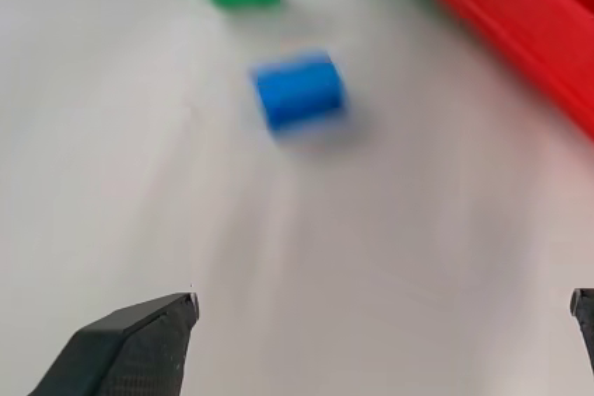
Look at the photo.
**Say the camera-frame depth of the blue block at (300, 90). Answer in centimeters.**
21.5

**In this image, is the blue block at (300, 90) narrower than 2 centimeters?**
Nope

